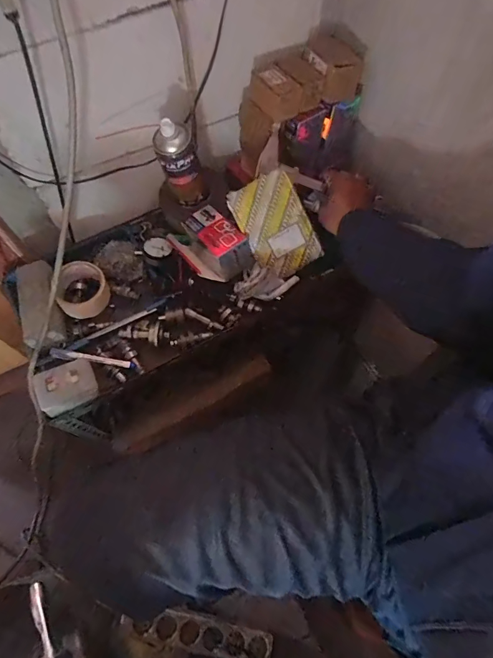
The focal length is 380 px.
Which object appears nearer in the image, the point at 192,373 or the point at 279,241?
the point at 279,241

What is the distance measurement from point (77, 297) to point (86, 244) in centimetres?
14.3

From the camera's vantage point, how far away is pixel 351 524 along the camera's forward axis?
40.8 cm

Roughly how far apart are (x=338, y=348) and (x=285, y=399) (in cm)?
15.8

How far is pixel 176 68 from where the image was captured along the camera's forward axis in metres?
0.622

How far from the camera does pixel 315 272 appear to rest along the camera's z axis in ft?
2.553

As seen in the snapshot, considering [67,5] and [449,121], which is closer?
[67,5]

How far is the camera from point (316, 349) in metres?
0.829

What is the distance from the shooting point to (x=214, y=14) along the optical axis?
550mm

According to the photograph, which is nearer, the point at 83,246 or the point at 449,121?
the point at 449,121

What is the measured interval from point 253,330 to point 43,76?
1.828 feet

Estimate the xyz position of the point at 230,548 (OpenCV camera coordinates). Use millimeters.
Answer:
(-18, 218, 377)

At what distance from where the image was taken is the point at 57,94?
537 mm

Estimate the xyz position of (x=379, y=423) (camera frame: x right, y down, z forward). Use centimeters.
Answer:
(26.5, 19.0, 78.5)

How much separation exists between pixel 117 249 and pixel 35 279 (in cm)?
15.6

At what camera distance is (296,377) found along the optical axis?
83.2 centimetres

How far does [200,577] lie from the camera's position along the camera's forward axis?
1.242 feet

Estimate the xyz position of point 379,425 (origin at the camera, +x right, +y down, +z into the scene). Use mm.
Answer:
(264, 196, 788)

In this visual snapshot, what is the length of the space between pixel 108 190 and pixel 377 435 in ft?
2.219

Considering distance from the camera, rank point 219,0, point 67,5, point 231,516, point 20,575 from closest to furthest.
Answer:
point 231,516, point 67,5, point 219,0, point 20,575

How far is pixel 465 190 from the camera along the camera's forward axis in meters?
0.594

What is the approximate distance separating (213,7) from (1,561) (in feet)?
4.378

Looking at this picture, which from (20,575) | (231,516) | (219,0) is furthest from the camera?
(20,575)
